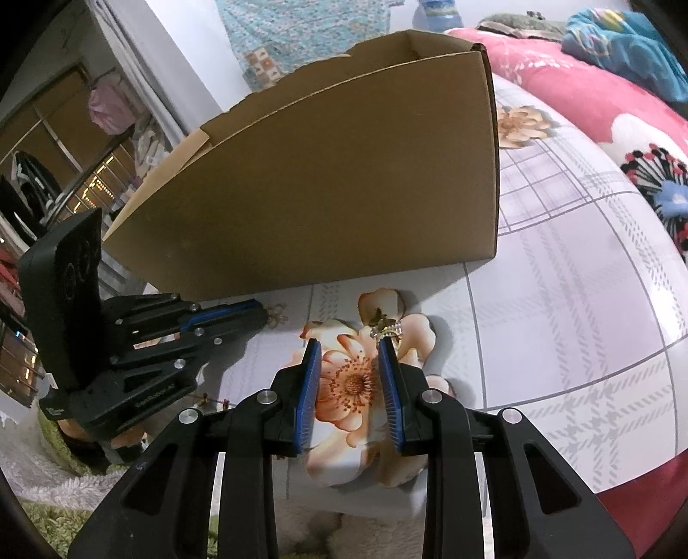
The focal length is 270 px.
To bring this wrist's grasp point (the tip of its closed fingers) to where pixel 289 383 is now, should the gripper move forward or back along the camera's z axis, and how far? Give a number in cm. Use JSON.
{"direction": "back", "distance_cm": 3.8}

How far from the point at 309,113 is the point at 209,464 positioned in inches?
4.82

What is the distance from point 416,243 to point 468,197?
4.2 centimetres

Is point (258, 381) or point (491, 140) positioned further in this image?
point (258, 381)

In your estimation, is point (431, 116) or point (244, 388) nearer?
point (431, 116)

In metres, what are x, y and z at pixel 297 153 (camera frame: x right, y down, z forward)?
(-0.023, -0.054, 0.098)

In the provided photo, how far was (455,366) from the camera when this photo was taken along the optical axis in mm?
125

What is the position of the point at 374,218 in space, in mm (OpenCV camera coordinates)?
(11, -34, 131)

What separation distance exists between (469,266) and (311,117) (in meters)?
0.122

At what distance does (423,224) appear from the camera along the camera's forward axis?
132mm

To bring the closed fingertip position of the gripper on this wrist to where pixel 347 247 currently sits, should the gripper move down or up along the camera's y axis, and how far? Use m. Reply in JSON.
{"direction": "up", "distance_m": 0.058}

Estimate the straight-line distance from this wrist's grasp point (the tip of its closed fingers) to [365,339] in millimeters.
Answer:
26

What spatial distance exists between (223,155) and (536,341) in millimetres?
176

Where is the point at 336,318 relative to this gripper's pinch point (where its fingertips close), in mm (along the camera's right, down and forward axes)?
(-12, -15, 42)

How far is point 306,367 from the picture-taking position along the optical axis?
0.101 m

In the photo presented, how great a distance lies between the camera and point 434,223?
0.429 ft

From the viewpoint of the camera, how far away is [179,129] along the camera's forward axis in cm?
130.8

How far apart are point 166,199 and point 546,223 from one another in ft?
0.782

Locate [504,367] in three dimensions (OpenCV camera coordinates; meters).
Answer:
(0.076, 0.042, 0.113)

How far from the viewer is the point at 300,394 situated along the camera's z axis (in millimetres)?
84

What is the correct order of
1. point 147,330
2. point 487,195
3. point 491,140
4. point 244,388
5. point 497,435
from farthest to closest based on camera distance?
point 244,388 > point 147,330 > point 487,195 > point 491,140 > point 497,435

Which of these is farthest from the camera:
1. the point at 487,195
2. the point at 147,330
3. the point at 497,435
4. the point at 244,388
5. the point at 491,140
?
the point at 244,388

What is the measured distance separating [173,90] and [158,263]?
1868 mm

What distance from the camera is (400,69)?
0.065 meters

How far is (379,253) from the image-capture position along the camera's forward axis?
15.7 cm

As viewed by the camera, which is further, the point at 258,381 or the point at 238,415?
the point at 258,381

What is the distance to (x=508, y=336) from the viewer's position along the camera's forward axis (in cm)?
12.0
